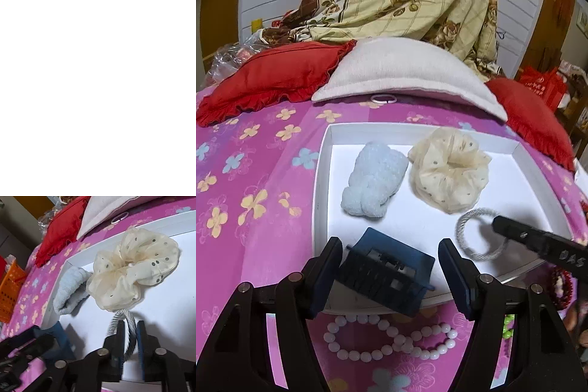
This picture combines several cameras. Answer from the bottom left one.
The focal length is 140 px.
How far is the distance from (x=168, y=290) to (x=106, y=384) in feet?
0.394

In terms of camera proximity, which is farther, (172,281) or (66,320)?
(66,320)

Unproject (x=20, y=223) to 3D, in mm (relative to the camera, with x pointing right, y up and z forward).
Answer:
(-1024, 834, 1349)

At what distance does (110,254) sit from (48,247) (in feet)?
1.370

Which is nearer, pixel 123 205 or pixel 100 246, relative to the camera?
pixel 100 246

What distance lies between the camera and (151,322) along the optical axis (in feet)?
0.443

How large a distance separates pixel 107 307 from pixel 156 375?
0.340 ft

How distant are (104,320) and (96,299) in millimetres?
30

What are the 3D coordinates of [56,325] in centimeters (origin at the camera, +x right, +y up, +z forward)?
(-6.5, -4.8, 20.1)

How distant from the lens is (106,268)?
0.582 feet

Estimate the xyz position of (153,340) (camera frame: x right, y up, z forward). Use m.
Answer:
(0.038, -0.033, 0.086)

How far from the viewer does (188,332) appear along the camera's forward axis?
0.104 metres

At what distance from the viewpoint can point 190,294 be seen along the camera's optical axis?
0.391 feet

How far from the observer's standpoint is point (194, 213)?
129 millimetres

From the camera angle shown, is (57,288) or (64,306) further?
(57,288)

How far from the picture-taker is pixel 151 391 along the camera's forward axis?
0.085m

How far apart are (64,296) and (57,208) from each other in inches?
35.10

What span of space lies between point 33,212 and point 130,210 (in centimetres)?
132.6

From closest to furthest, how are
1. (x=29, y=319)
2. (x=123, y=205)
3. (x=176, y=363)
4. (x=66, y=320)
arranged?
(x=176, y=363) < (x=66, y=320) < (x=123, y=205) < (x=29, y=319)

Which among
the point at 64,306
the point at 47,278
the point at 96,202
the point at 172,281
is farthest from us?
the point at 47,278

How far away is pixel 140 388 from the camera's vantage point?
0.097 metres

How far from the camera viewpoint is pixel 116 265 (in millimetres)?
171

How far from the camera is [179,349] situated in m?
0.103
